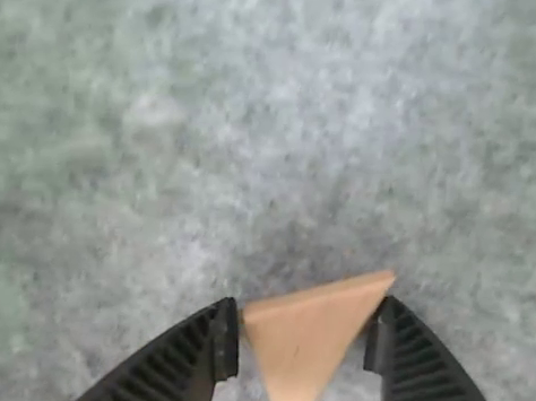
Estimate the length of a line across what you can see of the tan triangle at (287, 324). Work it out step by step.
Actual size ≈ 2.4 cm
Edge pixels: (252, 301), (340, 359)
Size in the image = √((340 − 252)² + (359 − 301)²) = 105 px
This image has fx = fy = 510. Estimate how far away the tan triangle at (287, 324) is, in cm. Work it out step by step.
Distance from the camera = focal length × actual size / size in the image = 510 × 2.4 / 105 = 11.7 cm
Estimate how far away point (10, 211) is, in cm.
12.2
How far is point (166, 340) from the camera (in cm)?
10.4
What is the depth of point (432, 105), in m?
0.11
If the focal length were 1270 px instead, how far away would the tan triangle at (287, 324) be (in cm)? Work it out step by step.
Distance from the camera = focal length × actual size / size in the image = 1270 × 2.4 / 105 = 29.0 cm
